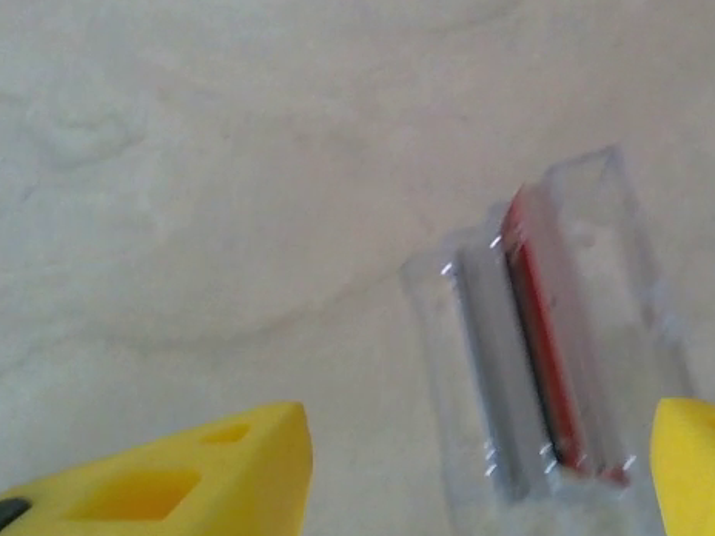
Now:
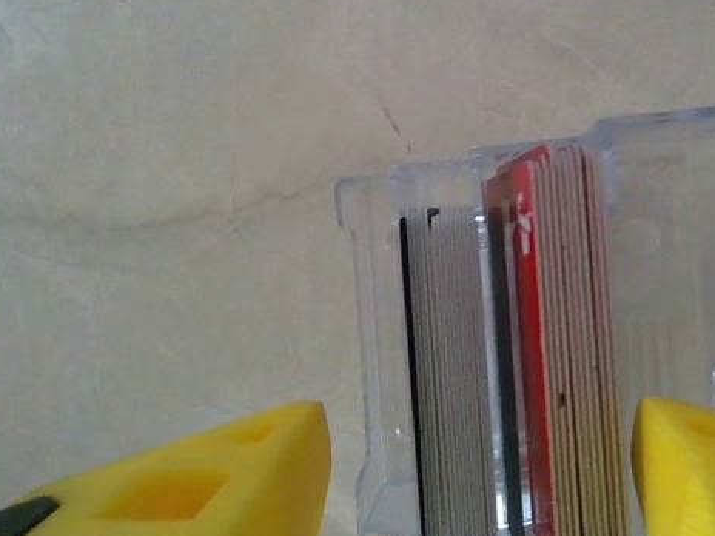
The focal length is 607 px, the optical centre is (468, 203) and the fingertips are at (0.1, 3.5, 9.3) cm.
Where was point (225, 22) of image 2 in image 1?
[306, 185]
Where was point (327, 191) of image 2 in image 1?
[390, 280]
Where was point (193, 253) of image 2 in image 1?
[297, 345]
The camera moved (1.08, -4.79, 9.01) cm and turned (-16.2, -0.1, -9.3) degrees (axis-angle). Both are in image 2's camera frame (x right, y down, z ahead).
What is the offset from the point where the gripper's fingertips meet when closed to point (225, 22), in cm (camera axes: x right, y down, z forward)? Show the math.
In image 1: (306, 185)
Lens distortion: small
Corrected for the turn = (306, 185) rotated by (16.2, 0.1, 9.3) degrees = (318, -20)
Parallax in x = 318 - 225 = 93 px
Pixels from centre = 318 - 468 = -150 px
Depth = (focal length · move right - pixels from centre · move ahead) / parallax = (607 · 1.08 - (-150) · 9.01) / 93 = (655.56 - (-1351.5)) / 93 = 2007.06 / 93 = 21.6 cm
Right of the camera = (x - centre x) · depth / focal length = (225 - 468) · 21.6 / 607 = -8.6 cm
Down from the camera = (y - centre y) · depth / focal length = (22 - 203) · 21.6 / 607 = -6.4 cm
Offset = (right, down, depth) - fingertips = (-8.6, -6.4, 21.6) - (0.1, 3.5, 9.3) = (-8.7, -9.9, 12.3) cm
Between the fingers? no
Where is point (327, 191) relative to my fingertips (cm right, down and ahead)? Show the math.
In image 1: (390, 280)
Lens distortion: small
Corrected for the turn = (390, 280) rotated by (16.2, 0.1, 9.3) degrees = (393, 94)
Parallax in y = 94 - 191 = -97 px
Pixels from centre = 94 - 203 = -109 px
Depth = (focal length · move down - pixels from centre · move ahead) / parallax = (607 · (-4.79) - (-109) · 9.01) / (-97) = (-2907.53 - (-982.09)) / (-97) = -1925.44 / (-97) = 19.8 cm
Right of the camera = (x - centre x) · depth / focal length = (327 - 468) · 19.8 / 607 = -4.6 cm
Down from the camera = (y - centre y) · depth / focal length = (191 - 203) · 19.8 / 607 = -0.4 cm
Offset = (right, down, depth) - fingertips = (-4.6, -0.4, 19.8) - (0.1, 3.5, 9.3) = (-4.7, -3.9, 10.5) cm
Between the fingers? no
